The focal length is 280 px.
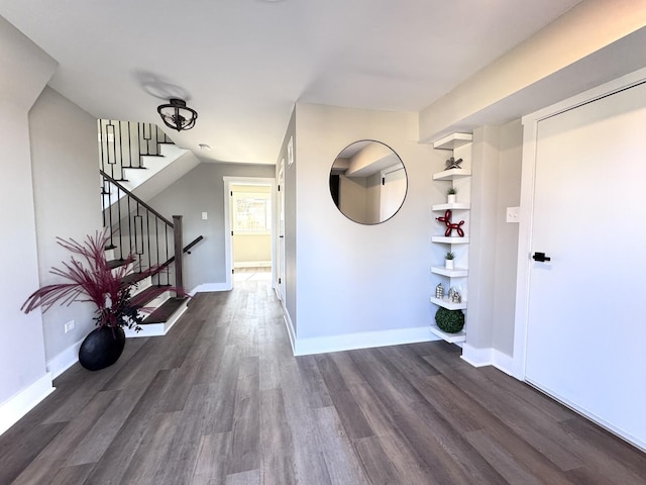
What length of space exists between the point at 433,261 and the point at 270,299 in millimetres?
2630

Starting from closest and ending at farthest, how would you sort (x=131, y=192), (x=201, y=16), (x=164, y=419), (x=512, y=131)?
1. (x=201, y=16)
2. (x=164, y=419)
3. (x=512, y=131)
4. (x=131, y=192)

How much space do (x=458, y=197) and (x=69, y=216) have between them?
138 inches

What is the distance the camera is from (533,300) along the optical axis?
208 cm

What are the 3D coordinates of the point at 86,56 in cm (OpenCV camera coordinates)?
(-153, -120, 178)

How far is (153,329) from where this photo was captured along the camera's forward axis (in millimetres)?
2967

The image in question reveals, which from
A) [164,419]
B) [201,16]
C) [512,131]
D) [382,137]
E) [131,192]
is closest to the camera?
[201,16]

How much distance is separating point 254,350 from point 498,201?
2.58 metres

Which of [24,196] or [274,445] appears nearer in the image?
[274,445]

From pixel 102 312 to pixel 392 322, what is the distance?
2588mm

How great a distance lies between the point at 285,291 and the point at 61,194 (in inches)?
97.2

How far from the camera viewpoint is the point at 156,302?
354 cm

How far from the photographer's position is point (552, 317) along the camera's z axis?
6.41 ft

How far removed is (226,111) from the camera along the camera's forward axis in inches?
104

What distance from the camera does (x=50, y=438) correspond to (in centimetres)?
155

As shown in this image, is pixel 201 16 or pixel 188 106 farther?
pixel 188 106

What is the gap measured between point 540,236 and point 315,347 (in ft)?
6.68

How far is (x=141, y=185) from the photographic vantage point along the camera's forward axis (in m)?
3.87

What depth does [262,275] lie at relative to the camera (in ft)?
20.9

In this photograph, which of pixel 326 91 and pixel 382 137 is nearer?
pixel 326 91

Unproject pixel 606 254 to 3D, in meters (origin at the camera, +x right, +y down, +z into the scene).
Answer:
(1.70, 0.07, 1.65)

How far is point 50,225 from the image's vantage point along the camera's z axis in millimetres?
2141

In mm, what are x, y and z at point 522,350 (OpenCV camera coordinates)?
(1563, 843, 2158)
